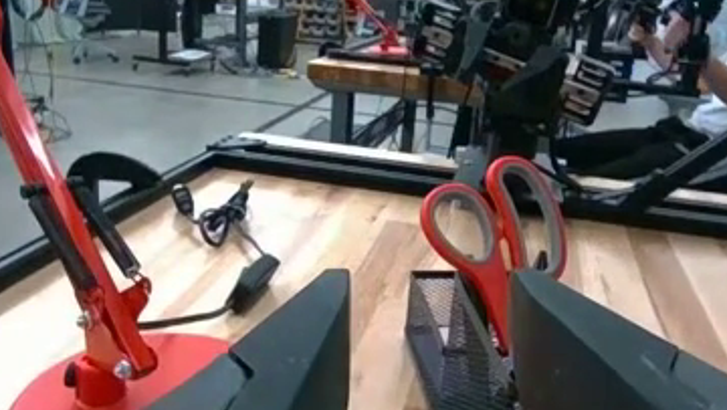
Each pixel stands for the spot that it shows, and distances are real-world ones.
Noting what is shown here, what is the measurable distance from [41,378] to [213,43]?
5.337 m

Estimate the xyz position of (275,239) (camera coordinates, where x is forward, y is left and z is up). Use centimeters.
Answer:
(64.6, 8.6, -3.3)

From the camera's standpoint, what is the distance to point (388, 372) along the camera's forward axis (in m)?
0.447

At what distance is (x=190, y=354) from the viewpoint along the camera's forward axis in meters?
0.401

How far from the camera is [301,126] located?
3689mm

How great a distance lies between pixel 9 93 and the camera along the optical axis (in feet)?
1.211

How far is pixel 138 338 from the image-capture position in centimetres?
32.9

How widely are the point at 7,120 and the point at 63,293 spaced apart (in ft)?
0.657

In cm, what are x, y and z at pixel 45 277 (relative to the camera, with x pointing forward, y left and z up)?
(54.5, 26.2, -6.0)

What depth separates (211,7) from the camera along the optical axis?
5.252m

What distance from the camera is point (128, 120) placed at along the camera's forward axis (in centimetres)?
377.0

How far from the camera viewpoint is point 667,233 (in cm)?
72.7

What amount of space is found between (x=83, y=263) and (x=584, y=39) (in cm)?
49.4

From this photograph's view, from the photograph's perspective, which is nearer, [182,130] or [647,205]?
[647,205]

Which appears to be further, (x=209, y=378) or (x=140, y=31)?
(x=140, y=31)

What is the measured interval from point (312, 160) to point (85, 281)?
0.557 metres

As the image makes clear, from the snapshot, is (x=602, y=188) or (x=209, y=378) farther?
(x=602, y=188)

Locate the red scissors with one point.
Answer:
(489, 289)
